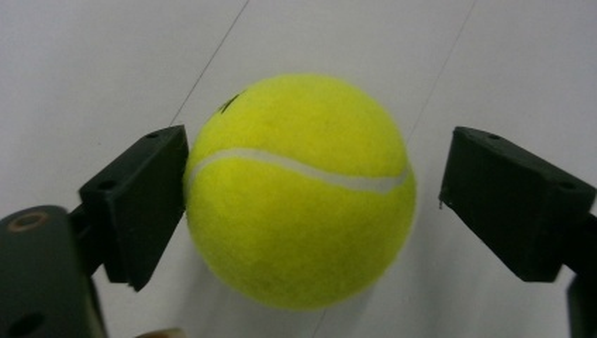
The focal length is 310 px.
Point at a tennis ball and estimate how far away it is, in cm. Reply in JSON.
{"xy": [299, 178], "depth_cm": 6.3}
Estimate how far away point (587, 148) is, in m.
0.14
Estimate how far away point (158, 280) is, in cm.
11.7
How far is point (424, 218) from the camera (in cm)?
12.7
